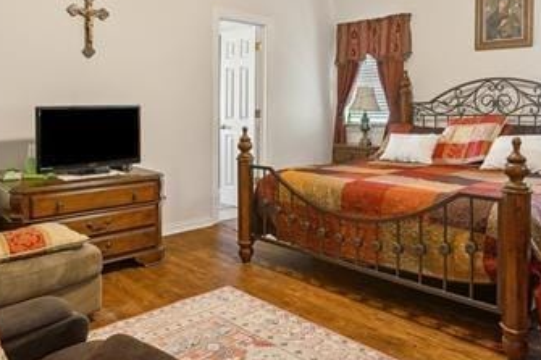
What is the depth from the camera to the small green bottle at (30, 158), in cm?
364.3
